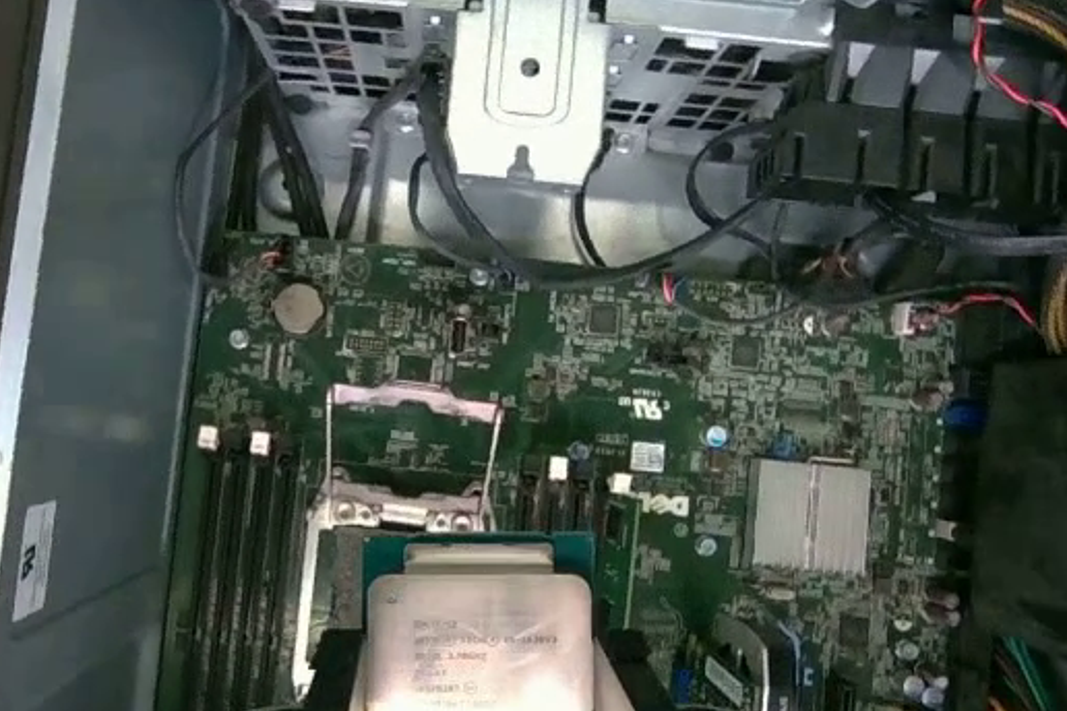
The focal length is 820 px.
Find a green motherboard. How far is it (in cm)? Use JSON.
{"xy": [751, 468], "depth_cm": 32.4}
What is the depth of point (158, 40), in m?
0.266
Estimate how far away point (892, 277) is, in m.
0.332
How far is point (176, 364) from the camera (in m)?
0.319
